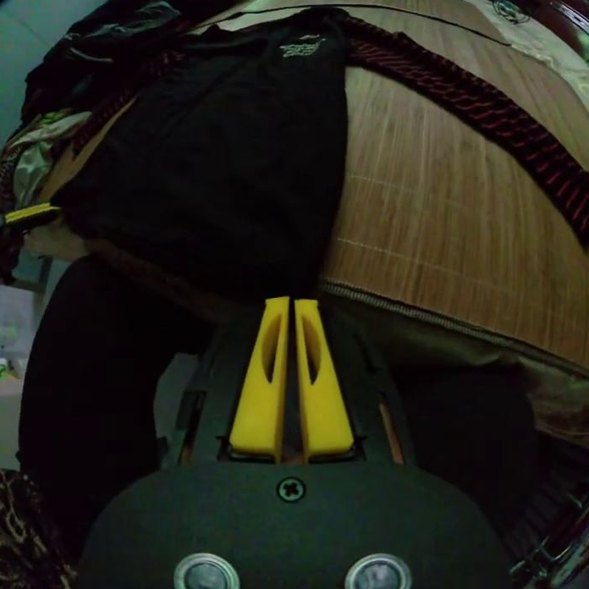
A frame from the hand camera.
- 3D dist point x=423, y=255 to point x=502, y=244: 95 mm
- less depth (point x=457, y=329 vs point x=242, y=188): Point x=457, y=329
- point x=410, y=351 distance from lens: 206 mm
- closer to camera (point x=217, y=154 vs point x=423, y=255): Point x=423, y=255
- point x=502, y=244 depth estimate: 182 mm
- distance point x=457, y=329 to point x=217, y=154: 334 mm
- depth reading for point x=462, y=337: 177 mm
